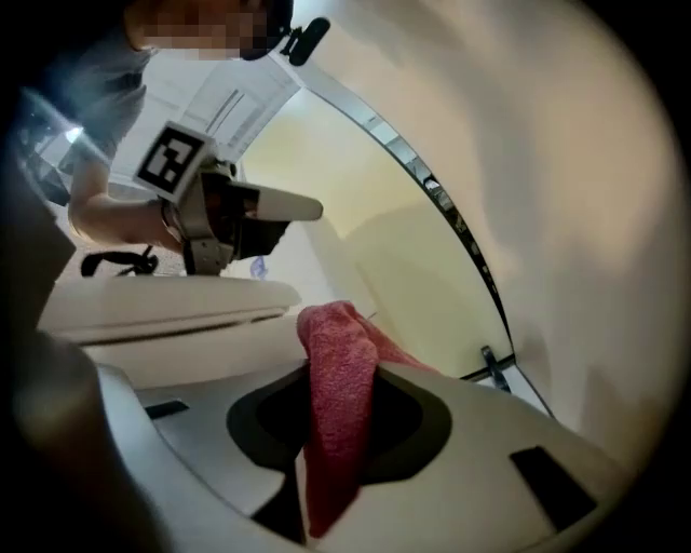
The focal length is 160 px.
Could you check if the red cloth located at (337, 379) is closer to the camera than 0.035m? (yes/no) no
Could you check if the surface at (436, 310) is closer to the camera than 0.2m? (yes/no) no
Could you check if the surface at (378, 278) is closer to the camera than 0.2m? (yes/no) no
